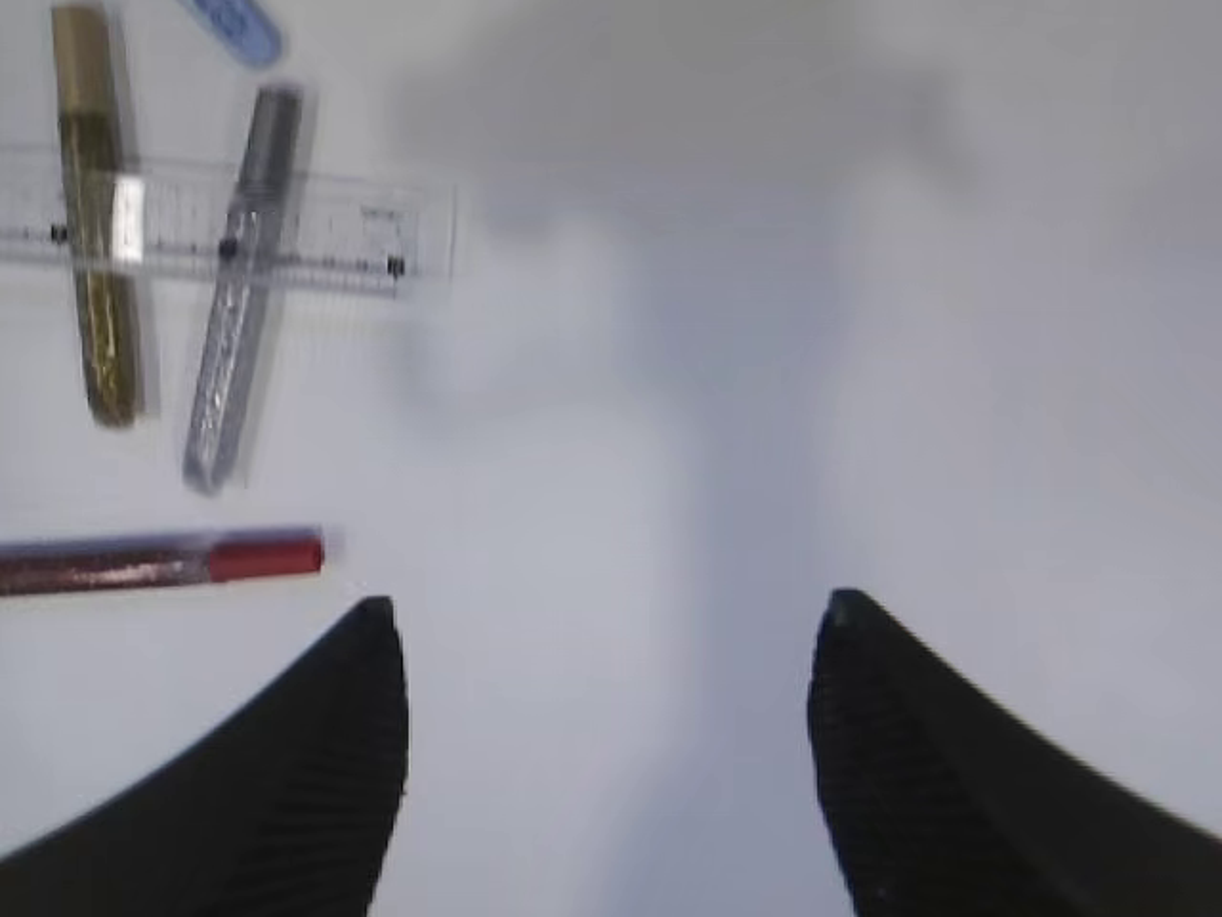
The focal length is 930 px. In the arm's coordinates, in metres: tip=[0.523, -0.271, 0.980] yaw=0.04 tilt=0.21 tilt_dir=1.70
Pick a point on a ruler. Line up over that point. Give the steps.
Ruler: pixel (342, 241)
Going straight down, the gripper lands at: (606, 373)
Error right in the image ≈ -0.082 m
Error up in the image ≈ 0.041 m
Image right, in the arm's axes = (cos(yaw), sin(yaw)) = (cos(0.04), sin(0.04)) = (0.999, 0.040)
Image up, in the arm's axes = (-sin(yaw), cos(yaw)) = (-0.040, 0.999)
Move = error right * image right + error up * image up = -0.082 * (0.999, 0.040) + 0.041 * (-0.040, 0.999) = (-0.084, 0.038) m
Goal = tip + move = (0.523, -0.271) + (-0.084, 0.038) = (0.439, -0.233) m
Length of the move = sqrt((-0.084)^2 + 0.038^2) = 0.092 m
Lined up already (within 0.02 m)? 0.092 >= 0.02, so no
